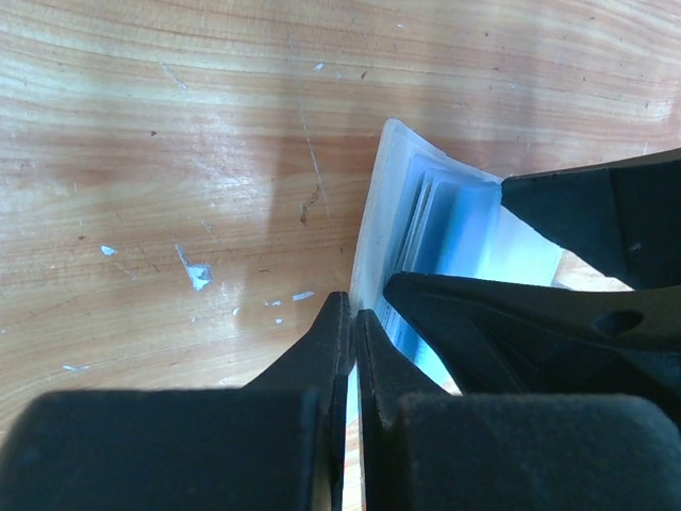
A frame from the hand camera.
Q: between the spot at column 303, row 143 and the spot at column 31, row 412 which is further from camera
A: The spot at column 303, row 143 is the farther one.
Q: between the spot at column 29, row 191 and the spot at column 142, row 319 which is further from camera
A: The spot at column 142, row 319 is the farther one.
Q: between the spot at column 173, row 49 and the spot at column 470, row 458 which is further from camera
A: The spot at column 173, row 49 is the farther one.
